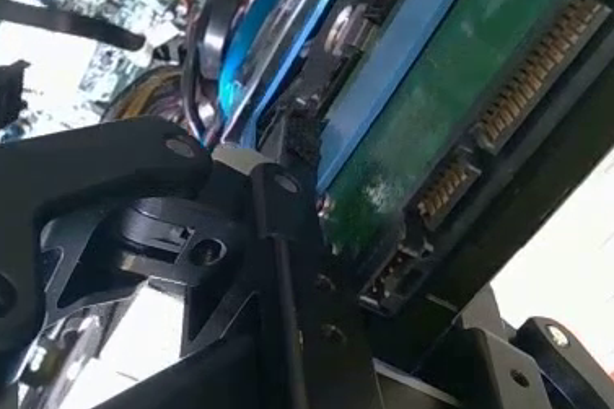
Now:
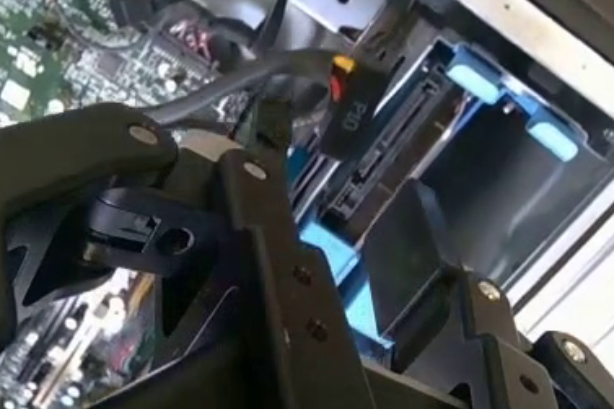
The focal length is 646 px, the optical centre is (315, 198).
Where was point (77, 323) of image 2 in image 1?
hidden
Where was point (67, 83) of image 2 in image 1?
out of view
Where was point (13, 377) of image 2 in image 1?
out of view
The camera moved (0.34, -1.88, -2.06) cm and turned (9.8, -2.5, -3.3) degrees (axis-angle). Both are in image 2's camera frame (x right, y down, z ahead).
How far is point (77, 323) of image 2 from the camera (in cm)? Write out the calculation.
Same point in image 1: hidden, so can't triangulate
Estimated depth ≈ 38.8 cm
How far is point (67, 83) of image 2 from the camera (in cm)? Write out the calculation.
Same point in image 1: out of view, so can't triangulate
Estimated depth ≈ 34.3 cm
